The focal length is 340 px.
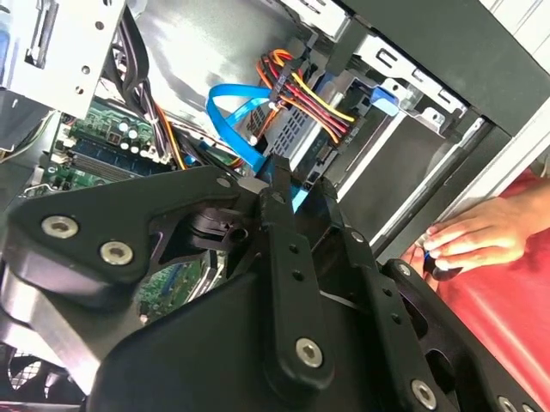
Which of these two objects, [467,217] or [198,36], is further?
[467,217]

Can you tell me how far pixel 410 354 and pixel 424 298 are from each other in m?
0.041

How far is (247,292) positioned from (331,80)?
172 millimetres

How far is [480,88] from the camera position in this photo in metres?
0.185

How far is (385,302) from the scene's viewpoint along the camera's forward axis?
0.091m

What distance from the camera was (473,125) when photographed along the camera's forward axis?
0.205 meters

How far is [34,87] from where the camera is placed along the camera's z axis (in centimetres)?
14.9

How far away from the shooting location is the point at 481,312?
56.1 centimetres

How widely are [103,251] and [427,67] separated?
6.75 inches

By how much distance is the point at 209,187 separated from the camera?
10.8cm

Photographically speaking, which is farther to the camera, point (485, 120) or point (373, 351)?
point (485, 120)

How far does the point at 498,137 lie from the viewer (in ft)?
0.677

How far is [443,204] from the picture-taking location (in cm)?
22.8

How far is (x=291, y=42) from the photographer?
1.002ft

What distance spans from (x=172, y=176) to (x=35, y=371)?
1.086 feet

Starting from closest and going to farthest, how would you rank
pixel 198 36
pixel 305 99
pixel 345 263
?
1. pixel 345 263
2. pixel 305 99
3. pixel 198 36

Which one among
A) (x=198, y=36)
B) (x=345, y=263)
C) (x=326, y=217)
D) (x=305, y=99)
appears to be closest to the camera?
(x=345, y=263)

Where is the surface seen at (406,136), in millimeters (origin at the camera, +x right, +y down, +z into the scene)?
(106, -54, 270)

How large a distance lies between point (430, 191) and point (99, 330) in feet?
0.697

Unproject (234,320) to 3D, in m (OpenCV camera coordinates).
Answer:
(-0.009, 0.025, 0.074)

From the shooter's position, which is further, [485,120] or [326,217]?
[485,120]

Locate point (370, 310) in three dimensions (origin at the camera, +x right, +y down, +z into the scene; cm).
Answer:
(2.5, 2.8, 8.8)

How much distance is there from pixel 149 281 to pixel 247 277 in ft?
1.236
